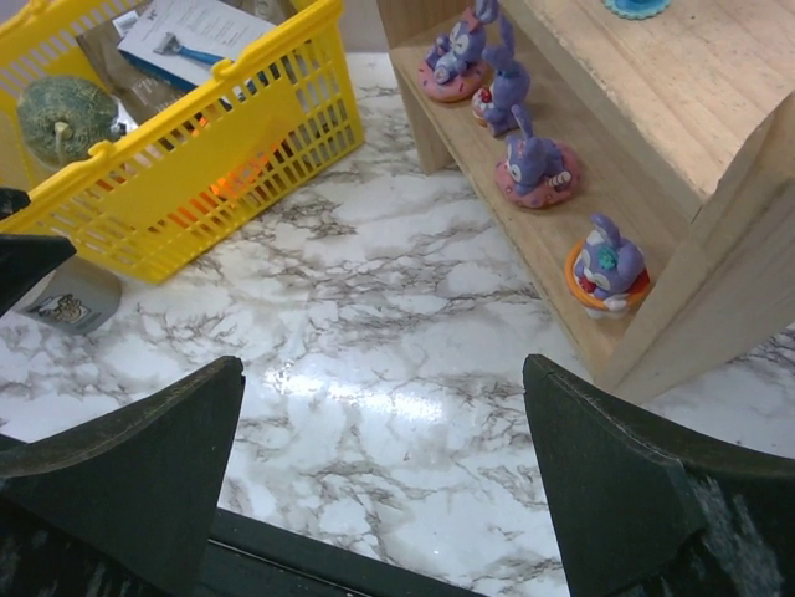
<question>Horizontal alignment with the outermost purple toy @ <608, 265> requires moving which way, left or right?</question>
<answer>right</answer>
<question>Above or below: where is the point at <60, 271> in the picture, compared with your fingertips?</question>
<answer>above</answer>
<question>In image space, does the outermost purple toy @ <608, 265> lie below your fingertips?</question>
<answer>nope</answer>
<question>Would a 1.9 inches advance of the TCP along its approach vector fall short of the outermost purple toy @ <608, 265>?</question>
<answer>yep</answer>
